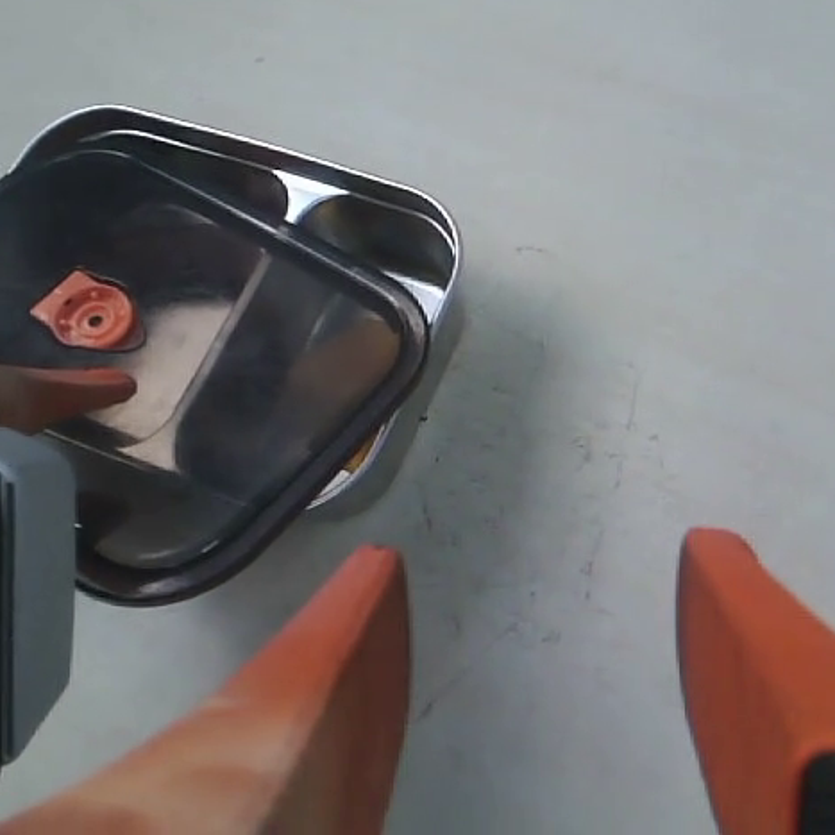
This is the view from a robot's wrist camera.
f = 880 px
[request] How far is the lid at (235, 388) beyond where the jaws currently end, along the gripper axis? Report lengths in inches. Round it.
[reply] 8 inches
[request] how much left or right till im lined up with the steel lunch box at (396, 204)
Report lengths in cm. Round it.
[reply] left by 6 centimetres
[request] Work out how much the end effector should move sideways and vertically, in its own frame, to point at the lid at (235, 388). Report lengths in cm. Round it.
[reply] left by 11 centimetres / down by 5 centimetres
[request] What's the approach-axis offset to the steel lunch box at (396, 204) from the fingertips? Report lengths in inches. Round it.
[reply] 11 inches
